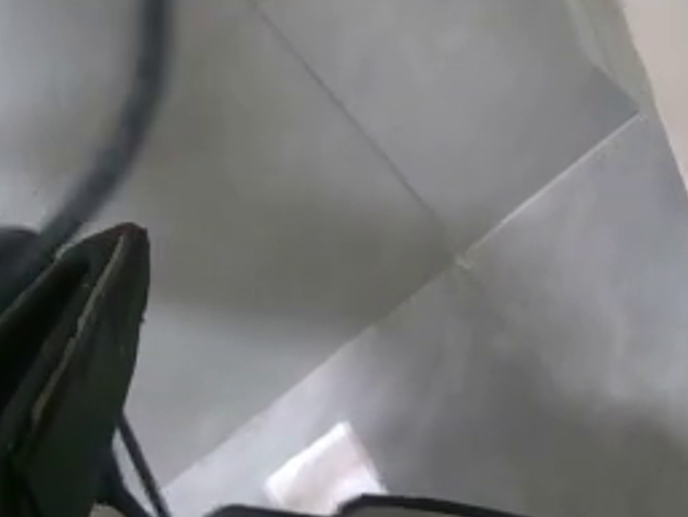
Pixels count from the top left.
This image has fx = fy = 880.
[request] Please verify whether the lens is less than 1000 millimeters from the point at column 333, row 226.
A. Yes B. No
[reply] A
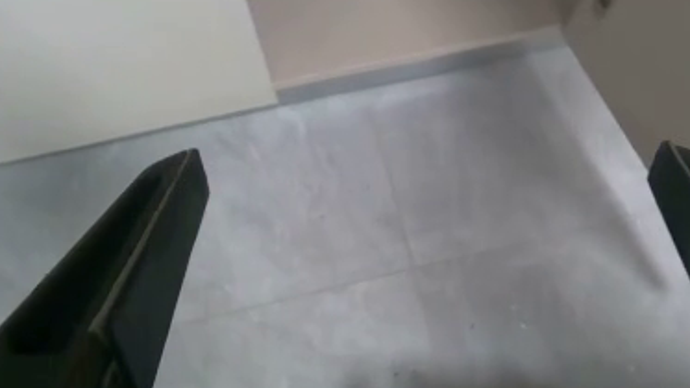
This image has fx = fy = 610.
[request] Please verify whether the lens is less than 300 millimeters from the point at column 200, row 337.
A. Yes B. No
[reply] B
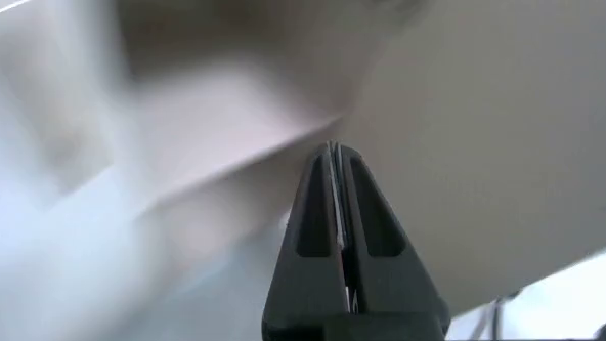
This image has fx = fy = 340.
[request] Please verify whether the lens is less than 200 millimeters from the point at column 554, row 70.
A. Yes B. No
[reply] B
